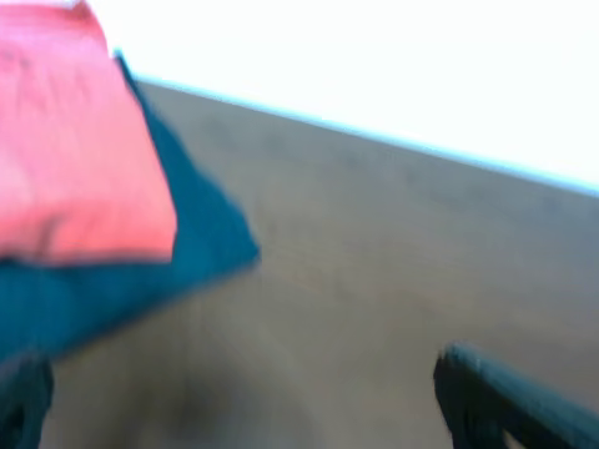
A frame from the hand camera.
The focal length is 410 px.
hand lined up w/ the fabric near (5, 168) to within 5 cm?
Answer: No.
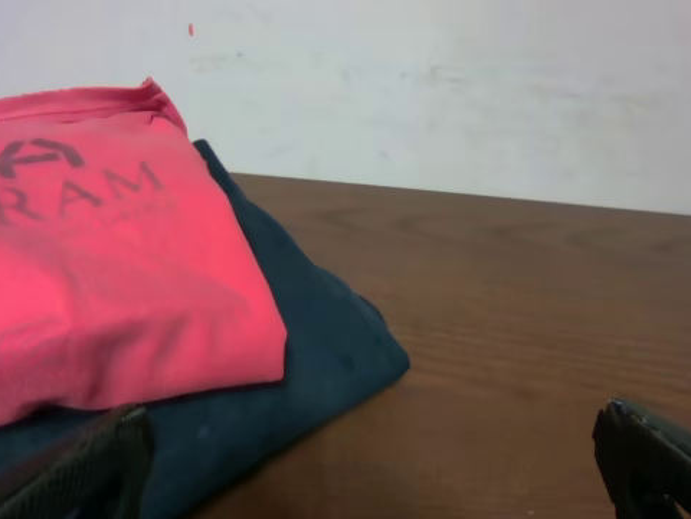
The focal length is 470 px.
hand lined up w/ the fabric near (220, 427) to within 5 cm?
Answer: No.
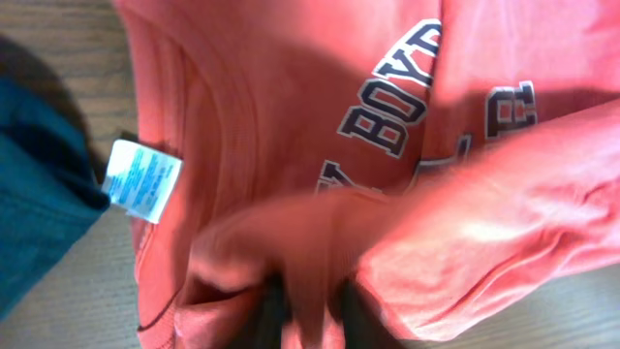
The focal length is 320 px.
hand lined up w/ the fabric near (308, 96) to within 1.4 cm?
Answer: No.
